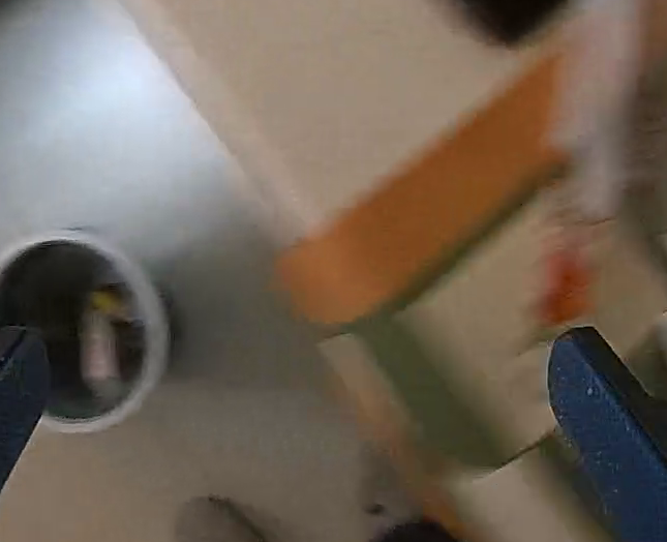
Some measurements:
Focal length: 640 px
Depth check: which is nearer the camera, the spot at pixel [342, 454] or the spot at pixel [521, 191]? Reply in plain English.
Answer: In this photo, of the spot at pixel [342, 454] and the spot at pixel [521, 191], the one closer to the camera is the spot at pixel [521, 191].
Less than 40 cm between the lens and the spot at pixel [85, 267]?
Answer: No
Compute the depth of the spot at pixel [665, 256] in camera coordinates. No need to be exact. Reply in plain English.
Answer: The camera's distance to the spot at pixel [665, 256] comes out to 20 cm.
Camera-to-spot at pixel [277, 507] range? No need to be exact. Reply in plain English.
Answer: The spot at pixel [277, 507] is at a depth of 91 cm.
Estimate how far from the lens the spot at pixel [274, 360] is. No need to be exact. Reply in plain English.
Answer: The z-distance from the camera to the spot at pixel [274, 360] is 92 cm.
